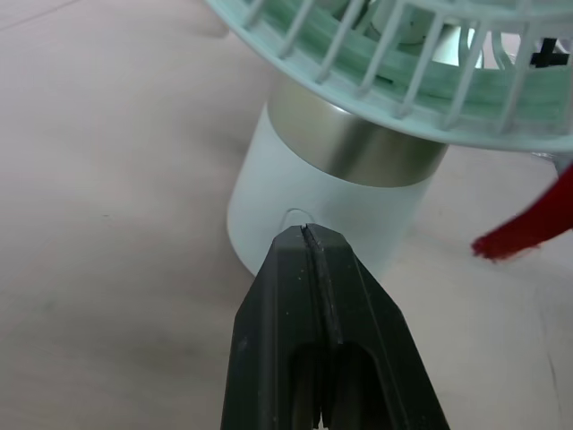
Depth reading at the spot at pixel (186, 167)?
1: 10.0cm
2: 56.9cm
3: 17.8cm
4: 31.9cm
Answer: 3: 17.8cm
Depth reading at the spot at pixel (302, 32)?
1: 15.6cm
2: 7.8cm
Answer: 2: 7.8cm
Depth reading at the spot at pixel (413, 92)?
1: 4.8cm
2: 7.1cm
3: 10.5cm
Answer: 2: 7.1cm
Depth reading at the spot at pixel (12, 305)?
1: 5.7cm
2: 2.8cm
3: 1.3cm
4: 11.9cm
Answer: 4: 11.9cm
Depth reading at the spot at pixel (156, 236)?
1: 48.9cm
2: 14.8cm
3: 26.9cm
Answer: 2: 14.8cm
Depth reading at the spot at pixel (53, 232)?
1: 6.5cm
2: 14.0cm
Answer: 2: 14.0cm
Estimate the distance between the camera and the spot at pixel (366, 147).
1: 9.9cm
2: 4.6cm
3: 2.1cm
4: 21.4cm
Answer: 1: 9.9cm
